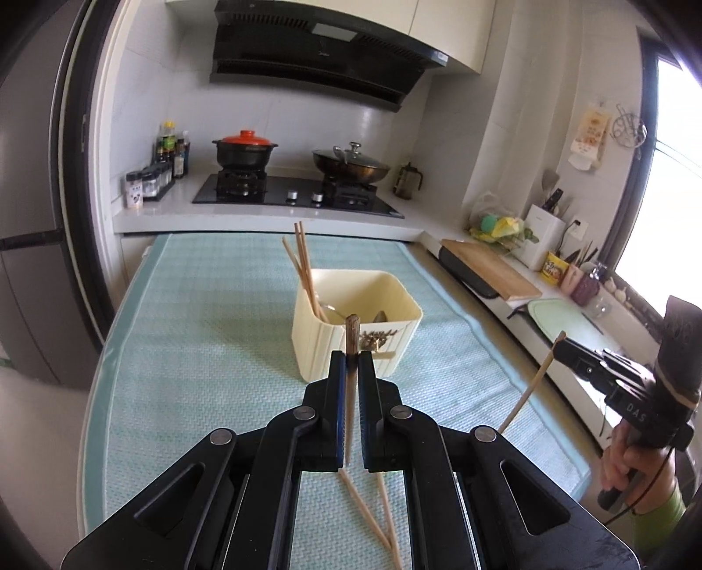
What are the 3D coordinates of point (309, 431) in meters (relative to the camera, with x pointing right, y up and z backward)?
(-0.012, -0.043, -0.074)

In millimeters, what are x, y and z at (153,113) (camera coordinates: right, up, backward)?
(-751, 680, -668)

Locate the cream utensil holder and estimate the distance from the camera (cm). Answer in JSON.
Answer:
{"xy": [320, 347], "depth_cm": 33.7}

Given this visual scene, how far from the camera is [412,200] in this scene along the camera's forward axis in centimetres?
134.6

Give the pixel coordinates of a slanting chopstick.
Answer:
(529, 390)

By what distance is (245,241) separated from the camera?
27.26 inches

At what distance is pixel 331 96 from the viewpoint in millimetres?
1039

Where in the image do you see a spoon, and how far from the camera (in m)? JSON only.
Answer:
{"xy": [334, 311], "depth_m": 0.449}

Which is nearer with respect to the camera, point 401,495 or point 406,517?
point 406,517

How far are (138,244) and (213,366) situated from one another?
0.560 meters

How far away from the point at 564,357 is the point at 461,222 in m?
1.020

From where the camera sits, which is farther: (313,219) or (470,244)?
(470,244)

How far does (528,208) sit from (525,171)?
159 mm

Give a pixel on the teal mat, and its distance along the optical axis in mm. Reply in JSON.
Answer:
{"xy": [198, 351], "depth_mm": 374}

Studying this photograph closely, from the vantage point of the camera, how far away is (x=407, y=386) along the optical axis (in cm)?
41.5

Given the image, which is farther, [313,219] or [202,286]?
[313,219]

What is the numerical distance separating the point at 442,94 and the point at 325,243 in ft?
3.404

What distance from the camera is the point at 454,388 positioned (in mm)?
437

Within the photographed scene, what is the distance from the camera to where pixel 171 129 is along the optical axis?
807mm

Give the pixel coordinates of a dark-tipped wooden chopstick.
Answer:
[350, 417]

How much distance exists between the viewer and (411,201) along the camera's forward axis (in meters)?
1.320

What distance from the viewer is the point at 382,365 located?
40.1 centimetres
